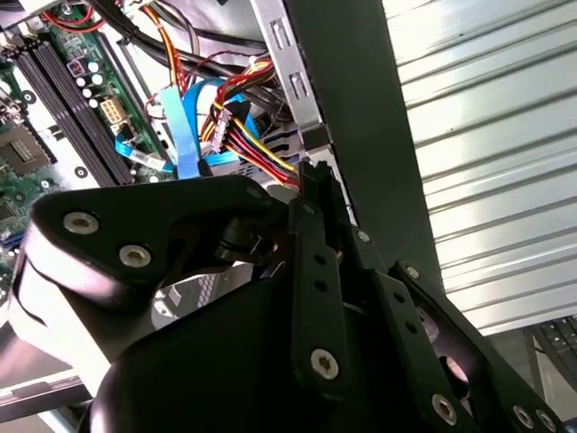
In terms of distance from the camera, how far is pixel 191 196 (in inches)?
3.83

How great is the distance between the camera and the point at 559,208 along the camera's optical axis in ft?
1.258

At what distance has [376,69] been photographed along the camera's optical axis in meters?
0.150

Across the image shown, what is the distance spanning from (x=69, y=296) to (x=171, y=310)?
17.6 cm

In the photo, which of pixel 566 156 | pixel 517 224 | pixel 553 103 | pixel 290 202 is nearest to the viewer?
pixel 290 202

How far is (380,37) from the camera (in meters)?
0.144

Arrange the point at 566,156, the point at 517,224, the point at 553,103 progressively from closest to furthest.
the point at 553,103, the point at 566,156, the point at 517,224

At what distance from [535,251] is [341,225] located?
39.2cm

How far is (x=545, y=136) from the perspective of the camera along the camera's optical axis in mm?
344

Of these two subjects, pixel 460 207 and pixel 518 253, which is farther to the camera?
pixel 518 253

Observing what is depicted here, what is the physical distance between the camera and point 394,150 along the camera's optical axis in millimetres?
168

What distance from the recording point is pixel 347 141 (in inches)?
6.57

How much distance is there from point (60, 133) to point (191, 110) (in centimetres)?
24.1

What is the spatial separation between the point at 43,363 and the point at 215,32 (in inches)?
11.70

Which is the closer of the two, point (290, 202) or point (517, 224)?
point (290, 202)

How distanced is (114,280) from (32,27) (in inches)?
12.11

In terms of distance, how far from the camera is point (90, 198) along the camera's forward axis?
0.081 metres

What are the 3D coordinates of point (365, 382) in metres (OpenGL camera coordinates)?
(0.016, -0.035, -0.074)

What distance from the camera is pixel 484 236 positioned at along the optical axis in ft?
1.315

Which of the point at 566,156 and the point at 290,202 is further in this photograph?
the point at 566,156

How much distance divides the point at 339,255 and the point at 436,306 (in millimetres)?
33

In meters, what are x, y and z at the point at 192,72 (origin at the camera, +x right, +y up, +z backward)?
(-0.067, 0.100, -0.251)

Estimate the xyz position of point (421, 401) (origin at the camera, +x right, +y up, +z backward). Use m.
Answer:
(0.025, -0.035, -0.066)
